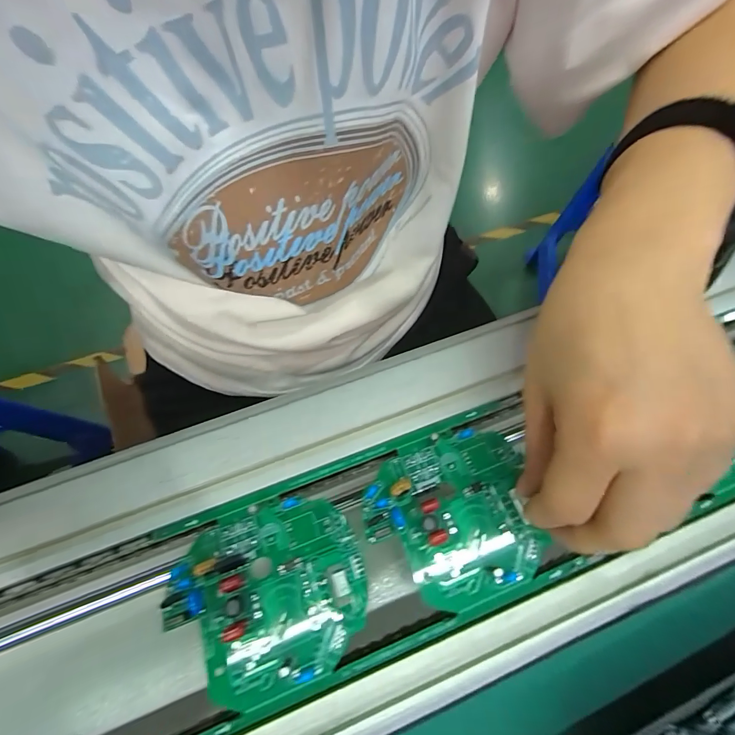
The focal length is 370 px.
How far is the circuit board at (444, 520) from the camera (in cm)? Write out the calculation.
Edges: (419, 443), (474, 606)
Real size ~ 9.3 cm
Apparent size = sqrt((474 - 419)**2 + (606 - 443)**2) = 172 px
Distance = focal length * real size / apparent size = 370 * 9.3 / 172 = 20.0 cm
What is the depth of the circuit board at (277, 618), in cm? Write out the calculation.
Edges: (164, 630), (356, 540)
Real size ~ 10.5 cm
Apparent size = sqrt((356 - 164)**2 + (630 - 540)**2) = 212 px
Distance = focal length * real size / apparent size = 370 * 10.5 / 212 = 18.3 cm
